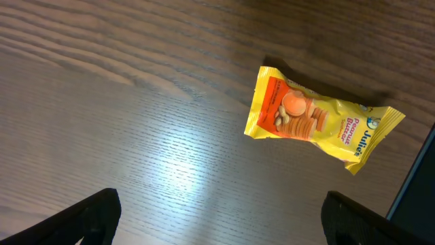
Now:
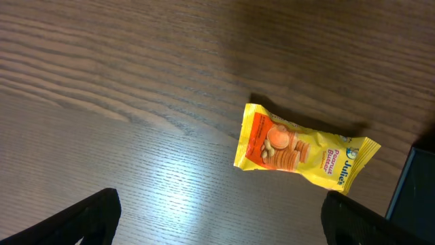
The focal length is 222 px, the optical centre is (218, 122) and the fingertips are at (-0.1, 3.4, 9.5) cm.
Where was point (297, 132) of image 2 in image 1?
[315, 98]
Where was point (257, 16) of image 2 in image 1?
out of view
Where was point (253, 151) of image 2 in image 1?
[266, 118]
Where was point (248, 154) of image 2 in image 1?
[260, 122]
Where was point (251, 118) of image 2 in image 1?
[265, 83]
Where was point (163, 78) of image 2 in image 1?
[171, 38]
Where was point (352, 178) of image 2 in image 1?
[370, 149]
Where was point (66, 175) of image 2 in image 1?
[70, 140]
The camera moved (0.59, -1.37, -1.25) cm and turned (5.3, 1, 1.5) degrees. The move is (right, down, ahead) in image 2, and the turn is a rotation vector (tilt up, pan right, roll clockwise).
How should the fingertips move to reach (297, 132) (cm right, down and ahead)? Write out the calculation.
Match in image 1: (315, 98)
Lens distortion: small
Without the rotation = (315, 98) rotated by (-5.3, -1, -1.5) degrees = (309, 116)
Shift in y = 116 - 132 = -16 px
Pixels from centre = 116 - 122 = -6 px
Depth = (focal length × move down - pixels from centre × move ahead) / shift = (222 × (-1.37) - (-6) × (-1.25)) / (-16) = (-304.14 - 7.5) / (-16) = -311.64 / (-16) = 19.5 cm
Right of the camera = (x - centre x) × depth / focal length = (297 - 218) × 19.5 / 222 = 6.9 cm
Down from the camera = (y - centre y) × depth / focal length = (132 - 122) × 19.5 / 222 = 0.9 cm
Offset = (right, down, depth) - fingertips = (6.9, 0.9, 19.5) - (-0.1, 3.4, 9.5) = (7.0, -2.5, 10.0) cm
Between the fingers? no
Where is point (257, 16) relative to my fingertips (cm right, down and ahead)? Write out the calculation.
Match in image 1: out of view, so can't triangulate
Estimated depth ≈ 20.8 cm
Right of the camera = (x - centre x) × depth / focal length = (257 - 218) × 20.8 / 222 = 3.7 cm
Down from the camera = (y - centre y) × depth / focal length = (16 - 122) × 20.8 / 222 = -9.9 cm
Offset = (right, down, depth) - fingertips = (3.7, -9.9, 20.8) - (-0.1, 3.4, 9.5) = (3.8, -13.3, 11.3) cm
Between the fingers? no
